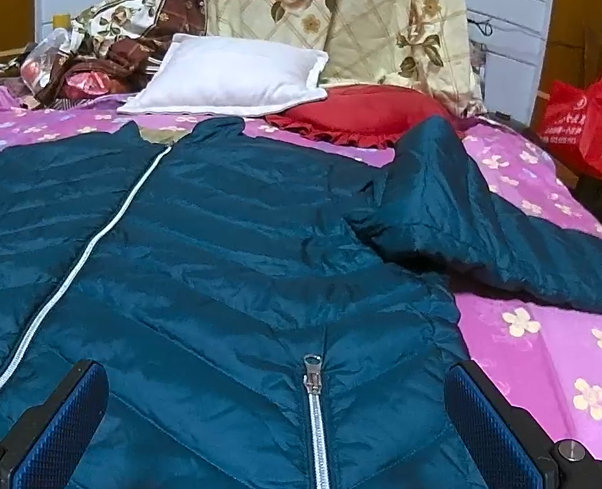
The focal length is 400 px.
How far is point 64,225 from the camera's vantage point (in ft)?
1.032

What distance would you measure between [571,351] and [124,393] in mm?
331

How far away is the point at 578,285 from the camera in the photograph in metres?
0.334

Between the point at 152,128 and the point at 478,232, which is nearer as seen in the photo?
the point at 478,232

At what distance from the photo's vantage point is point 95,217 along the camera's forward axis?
0.340 meters

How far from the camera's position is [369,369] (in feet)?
0.725

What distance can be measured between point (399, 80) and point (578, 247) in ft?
2.250

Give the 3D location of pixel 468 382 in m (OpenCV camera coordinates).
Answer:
(0.046, 0.037, 0.098)

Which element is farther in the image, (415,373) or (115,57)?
(115,57)

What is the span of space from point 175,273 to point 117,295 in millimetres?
46

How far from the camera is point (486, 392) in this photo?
0.091 metres

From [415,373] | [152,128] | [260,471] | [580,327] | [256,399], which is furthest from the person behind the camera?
[152,128]

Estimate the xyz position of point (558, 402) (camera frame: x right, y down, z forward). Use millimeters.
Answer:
(185, 110, 225)

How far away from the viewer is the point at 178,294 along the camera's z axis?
0.251m

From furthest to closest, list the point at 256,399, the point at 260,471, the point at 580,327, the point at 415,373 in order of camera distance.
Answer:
1. the point at 580,327
2. the point at 415,373
3. the point at 256,399
4. the point at 260,471

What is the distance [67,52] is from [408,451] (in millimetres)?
1133

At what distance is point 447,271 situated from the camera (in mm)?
317

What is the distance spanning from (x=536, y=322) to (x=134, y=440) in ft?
1.045

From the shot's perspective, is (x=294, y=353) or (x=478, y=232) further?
(x=478, y=232)

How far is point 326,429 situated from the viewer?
186mm

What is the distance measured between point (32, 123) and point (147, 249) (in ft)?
1.977

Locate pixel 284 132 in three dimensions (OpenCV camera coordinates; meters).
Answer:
(-0.027, -0.195, 0.679)

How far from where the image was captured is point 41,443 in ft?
0.207
